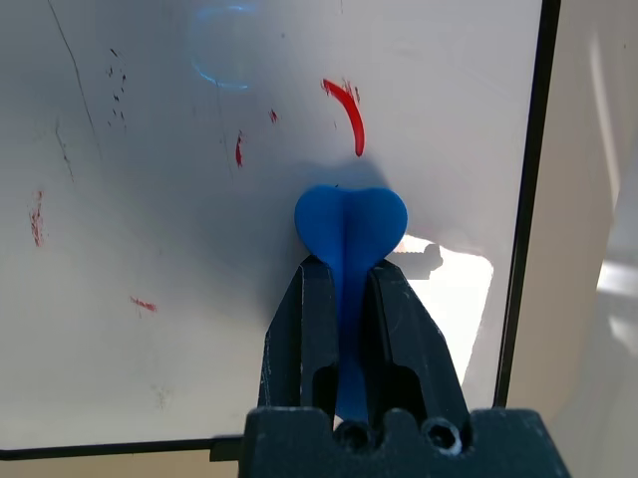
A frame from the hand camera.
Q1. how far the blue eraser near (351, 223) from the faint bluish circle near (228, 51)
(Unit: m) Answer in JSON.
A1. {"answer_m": 0.057}

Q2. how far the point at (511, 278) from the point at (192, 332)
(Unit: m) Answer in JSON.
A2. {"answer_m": 0.113}

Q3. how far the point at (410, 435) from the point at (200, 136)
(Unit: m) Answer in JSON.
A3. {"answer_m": 0.091}

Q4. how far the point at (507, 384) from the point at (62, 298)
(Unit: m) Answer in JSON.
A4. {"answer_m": 0.167}

